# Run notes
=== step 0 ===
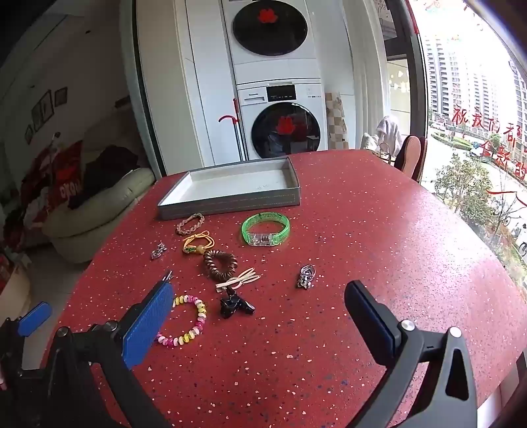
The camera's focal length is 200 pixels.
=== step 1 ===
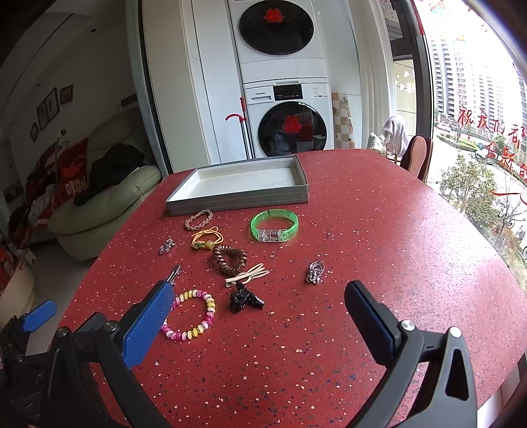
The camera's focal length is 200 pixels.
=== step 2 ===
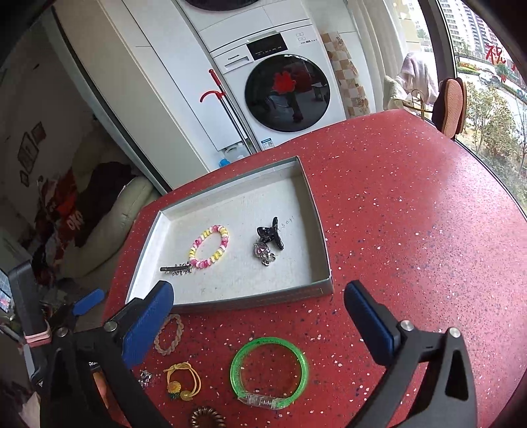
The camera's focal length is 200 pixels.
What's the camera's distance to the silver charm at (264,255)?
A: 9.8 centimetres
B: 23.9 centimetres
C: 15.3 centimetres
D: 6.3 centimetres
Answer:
B
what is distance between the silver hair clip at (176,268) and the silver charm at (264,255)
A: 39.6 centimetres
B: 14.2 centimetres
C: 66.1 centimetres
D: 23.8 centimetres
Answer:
B
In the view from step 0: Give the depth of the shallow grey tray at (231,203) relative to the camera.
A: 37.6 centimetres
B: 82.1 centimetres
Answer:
A
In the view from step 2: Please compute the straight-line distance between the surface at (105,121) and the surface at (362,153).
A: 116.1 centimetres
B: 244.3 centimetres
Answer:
A
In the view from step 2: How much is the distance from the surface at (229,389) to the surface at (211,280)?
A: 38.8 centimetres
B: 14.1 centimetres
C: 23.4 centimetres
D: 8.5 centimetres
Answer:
B
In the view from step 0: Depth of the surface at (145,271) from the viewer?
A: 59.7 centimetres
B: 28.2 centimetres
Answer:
B
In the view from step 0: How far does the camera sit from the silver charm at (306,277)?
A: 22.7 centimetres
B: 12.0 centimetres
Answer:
A
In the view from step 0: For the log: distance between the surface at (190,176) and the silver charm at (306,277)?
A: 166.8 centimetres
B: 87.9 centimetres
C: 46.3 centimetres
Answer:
C
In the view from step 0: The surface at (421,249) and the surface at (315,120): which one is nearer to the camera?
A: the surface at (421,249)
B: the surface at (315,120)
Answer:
A
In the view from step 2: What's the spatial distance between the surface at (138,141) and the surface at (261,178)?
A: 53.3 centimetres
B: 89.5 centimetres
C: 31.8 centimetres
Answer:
B
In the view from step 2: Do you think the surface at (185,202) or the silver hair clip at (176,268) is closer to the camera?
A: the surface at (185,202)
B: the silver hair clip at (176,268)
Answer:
B
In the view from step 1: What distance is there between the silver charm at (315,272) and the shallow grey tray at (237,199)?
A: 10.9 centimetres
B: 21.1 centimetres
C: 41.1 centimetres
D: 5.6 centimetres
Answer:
B
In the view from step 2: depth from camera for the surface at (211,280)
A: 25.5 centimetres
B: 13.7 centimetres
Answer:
A
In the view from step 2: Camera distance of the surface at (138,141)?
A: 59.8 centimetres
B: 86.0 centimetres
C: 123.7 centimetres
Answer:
B
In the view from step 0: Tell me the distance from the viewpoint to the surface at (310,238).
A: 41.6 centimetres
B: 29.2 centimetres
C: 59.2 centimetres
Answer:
B
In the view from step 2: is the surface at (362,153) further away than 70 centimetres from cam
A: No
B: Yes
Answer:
A
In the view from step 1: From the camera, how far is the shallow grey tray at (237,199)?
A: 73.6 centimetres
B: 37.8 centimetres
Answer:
B
